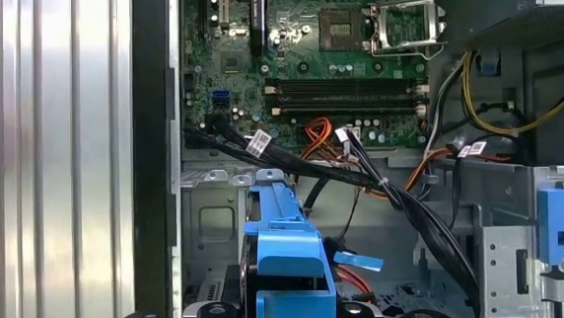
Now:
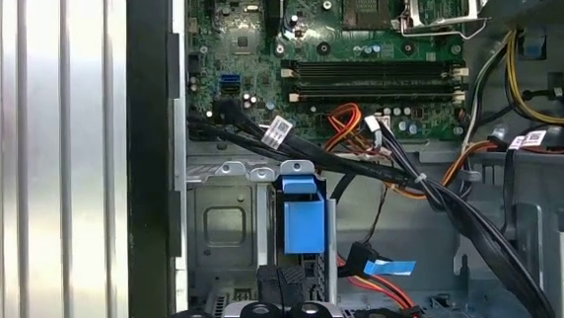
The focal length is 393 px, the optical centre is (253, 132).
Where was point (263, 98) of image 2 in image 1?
[250, 111]
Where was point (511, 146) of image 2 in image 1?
[459, 154]
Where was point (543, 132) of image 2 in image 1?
[484, 143]
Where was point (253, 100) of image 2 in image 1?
[241, 113]
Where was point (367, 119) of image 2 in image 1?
[337, 130]
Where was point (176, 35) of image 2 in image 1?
[172, 69]
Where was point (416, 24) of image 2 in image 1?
[384, 46]
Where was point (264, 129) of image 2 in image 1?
[248, 140]
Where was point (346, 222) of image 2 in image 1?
[323, 220]
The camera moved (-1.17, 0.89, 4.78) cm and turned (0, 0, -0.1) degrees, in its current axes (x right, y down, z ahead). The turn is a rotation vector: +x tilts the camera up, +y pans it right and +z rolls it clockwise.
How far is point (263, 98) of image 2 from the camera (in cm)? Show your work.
Same point in image 1: (250, 111)
Lens distortion: small
With the camera's turn undone = (250, 111) rotated by (0, 0, 0.1) degrees = (250, 111)
Disparity in x = 250 − 263 = -13 px
Pixels from centre = 250 − 253 = -3 px
Depth = (focal length × move right − pixels from centre × move ahead) ÷ disparity = (393 × (-1.17) − (-3) × 4.78) ÷ (-13) = (-459.81 − (-14.34)) ÷ (-13) = -445.47 ÷ (-13) = 34.3 cm
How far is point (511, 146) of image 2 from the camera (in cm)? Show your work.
Same point in image 1: (459, 154)
Lens distortion: small
With the camera's turn undone = (459, 154) rotated by (0, 0, 0.1) degrees = (459, 154)
Disparity in x = 459 − 511 = -52 px
Pixels from centre = 459 − 253 = 206 px
Depth = (focal length × move right − pixels from centre × move ahead) ÷ disparity = (393 × (-1.17) − 206 × 4.78) ÷ (-52) = (-459.81 − 984.68) ÷ (-52) = -1444.49 ÷ (-52) = 27.8 cm
